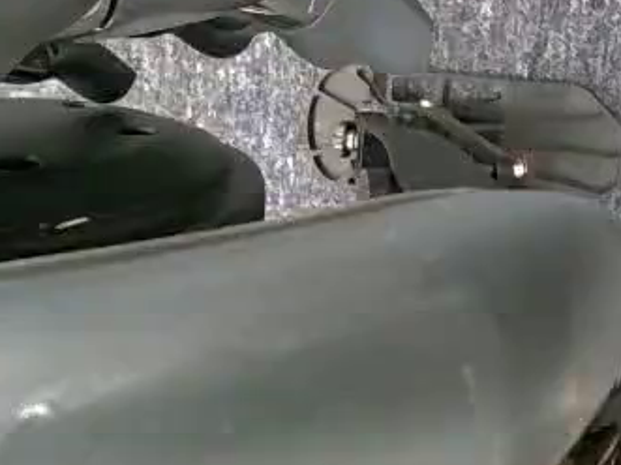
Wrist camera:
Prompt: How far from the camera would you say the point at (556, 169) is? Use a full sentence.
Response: The distance from the camera to the point at (556, 169) is 55.5 centimetres.

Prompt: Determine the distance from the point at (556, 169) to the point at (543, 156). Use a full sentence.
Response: Taking depth into account, the point at (556, 169) and the point at (543, 156) are 1.2 centimetres apart.

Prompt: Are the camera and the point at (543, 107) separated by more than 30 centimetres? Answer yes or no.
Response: Yes

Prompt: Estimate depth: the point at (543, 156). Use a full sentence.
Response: Seen from the camera, the point at (543, 156) lies at a depth of 55.5 centimetres.

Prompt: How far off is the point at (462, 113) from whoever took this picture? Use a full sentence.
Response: Along the camera's viewing axis, the point at (462, 113) is 56.7 centimetres out.

